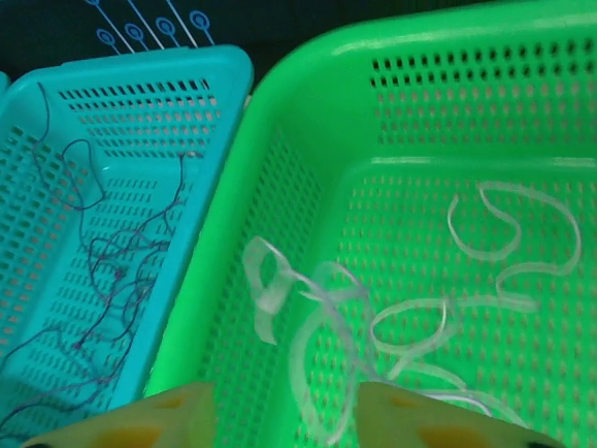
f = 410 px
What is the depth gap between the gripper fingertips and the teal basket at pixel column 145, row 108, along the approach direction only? The teal basket at pixel column 145, row 108 is 286 millimeters ahead.
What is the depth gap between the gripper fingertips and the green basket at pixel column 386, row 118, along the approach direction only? The green basket at pixel column 386, row 118 is 225 millimeters ahead.
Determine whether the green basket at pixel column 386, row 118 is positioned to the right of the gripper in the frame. Yes
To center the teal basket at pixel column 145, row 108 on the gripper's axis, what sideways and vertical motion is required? It's 114 millimeters to the left and 31 millimeters up.
